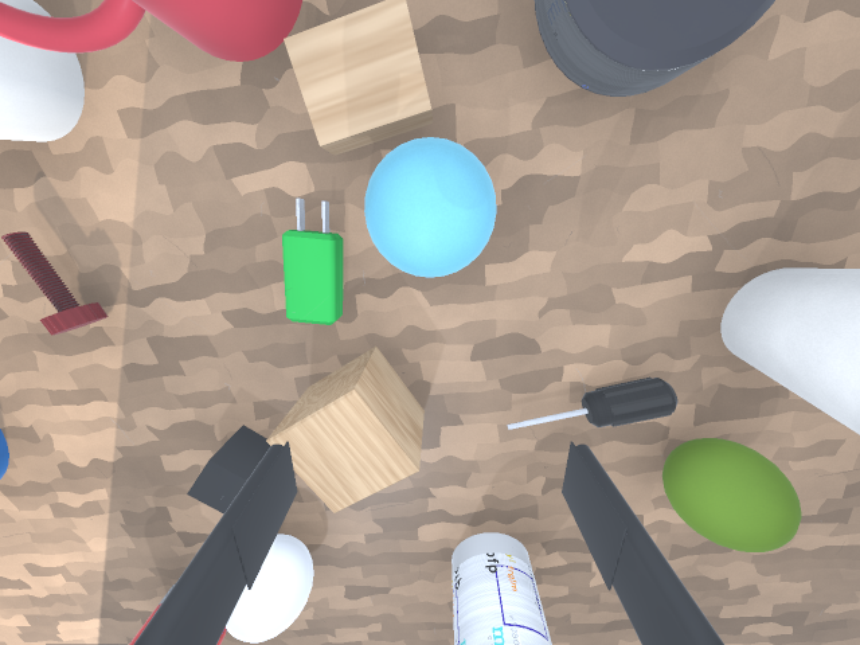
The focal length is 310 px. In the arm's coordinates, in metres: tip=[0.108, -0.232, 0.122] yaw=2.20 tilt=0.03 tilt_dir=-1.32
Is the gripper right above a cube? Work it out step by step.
Cube: at (354, 432)
Going straight down, the gripper lands at: (434, 362)
Error right in the image ≈ -0.036 m
Error up in the image ≈ -0.011 m
Image right, in the arm's axes = (cos(yaw), sin(yaw)) = (cos(2.20), sin(2.20)) = (-0.589, 0.808)
Image up, in the arm's axes = (-sin(yaw), cos(yaw)) = (-0.808, -0.589)
Move = error right × image right + error up × image up = -0.036 × (-0.589, 0.808) + (-0.011) × (-0.808, -0.589) = (0.030, -0.023) m
New position = tip + move = (0.108, -0.232) + (0.030, -0.023) = (0.138, -0.255) m
Length of the move = √(0.030² + (-0.023)²) = 0.038 m
Lined up (within 0.02 m)? 0.038 ≥ 0.02, so no
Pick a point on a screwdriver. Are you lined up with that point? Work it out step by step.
Screwdriver: at (620, 405)
Going straight down, the gripper lands at: (434, 362)
Error right in the image ≈ 0.103 m
Error up in the image ≈ -0.015 m
Image right, in the arm's axes = (cos(yaw), sin(yaw)) = (cos(2.20), sin(2.20)) = (-0.589, 0.808)
Image up, in the arm's axes = (-sin(yaw), cos(yaw)) = (-0.808, -0.589)
Move = error right × image right + error up × image up = 0.103 × (-0.589, 0.808) + (-0.015) × (-0.808, -0.589) = (-0.049, 0.092) m
New position = tip + move = (0.108, -0.232) + (-0.049, 0.092) = (0.059, -0.140) m
Length of the move = √((-0.049)² + 0.092²) = 0.104 m
Lined up (within 0.02 m)? 0.104 ≥ 0.02, so no
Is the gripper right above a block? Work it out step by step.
Block: at (229, 469)
Going straight down, the gripper lands at: (434, 362)
Error right in the image ≈ -0.118 m
Error up in the image ≈ -0.055 m
Image right, in the arm's axes = (cos(yaw), sin(yaw)) = (cos(2.20), sin(2.20)) = (-0.589, 0.808)
Image up, in the arm's axes = (-sin(yaw), cos(yaw)) = (-0.808, -0.589)
Move = error right × image right + error up × image up = -0.118 × (-0.589, 0.808) + (-0.055) × (-0.808, -0.589) = (0.114, -0.063) m
New position = tip + move = (0.108, -0.232) + (0.114, -0.063) = (0.222, -0.295) m
Length of the move = √(0.114² + (-0.063)²) = 0.130 m
Lined up (within 0.02 m)? 0.130 ≥ 0.02, so no
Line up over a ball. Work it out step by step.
Ball: at (430, 207)
Going straight down, the gripper lands at: (434, 362)
Error right in the image ≈ -0.001 m
Error up in the image ≈ 0.087 m
Image right, in the arm's axes = (cos(yaw), sin(yaw)) = (cos(2.20), sin(2.20)) = (-0.589, 0.808)
Image up, in the arm's axes = (-sin(yaw), cos(yaw)) = (-0.808, -0.589)
Move = error right × image right + error up × image up = -0.001 × (-0.589, 0.808) + 0.087 × (-0.808, -0.589) = (-0.070, -0.052) m
New position = tip + move = (0.108, -0.232) + (-0.070, -0.052) = (0.038, -0.284) m
Length of the move = √((-0.070)² + (-0.052)²) = 0.087 m
Lined up to begin with (within 0.02 m)? 0.087 ≥ 0.02, so no
